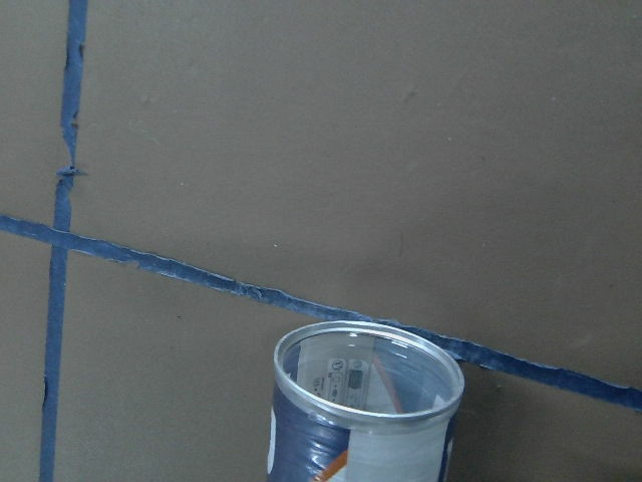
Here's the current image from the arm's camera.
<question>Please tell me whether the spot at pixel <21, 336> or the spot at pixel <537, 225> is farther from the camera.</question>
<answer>The spot at pixel <21, 336>.</answer>
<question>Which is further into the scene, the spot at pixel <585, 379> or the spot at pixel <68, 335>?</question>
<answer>The spot at pixel <68, 335>.</answer>
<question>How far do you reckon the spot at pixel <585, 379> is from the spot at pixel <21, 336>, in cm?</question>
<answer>Approx. 29.6 centimetres.</answer>
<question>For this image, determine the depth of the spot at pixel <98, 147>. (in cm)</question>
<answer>Approx. 23.4 centimetres.</answer>
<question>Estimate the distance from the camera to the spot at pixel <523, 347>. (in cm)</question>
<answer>Approx. 20.9 centimetres.</answer>
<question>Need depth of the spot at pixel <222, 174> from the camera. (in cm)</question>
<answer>Approx. 22.3 centimetres.</answer>
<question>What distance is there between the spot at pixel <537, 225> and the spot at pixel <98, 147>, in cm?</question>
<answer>Approx. 21.0 centimetres.</answer>
